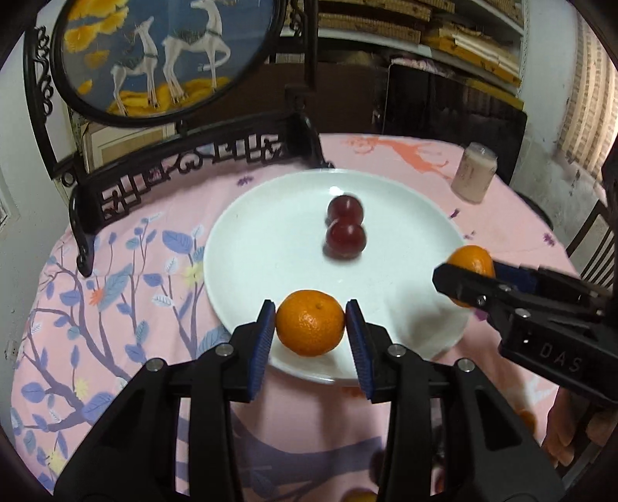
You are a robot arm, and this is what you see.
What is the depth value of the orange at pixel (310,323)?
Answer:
~11.1 centimeters.
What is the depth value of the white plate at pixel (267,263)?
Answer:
~22.4 centimeters.
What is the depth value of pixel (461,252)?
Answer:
~12.8 centimeters.
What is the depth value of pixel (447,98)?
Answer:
~83.8 centimeters.
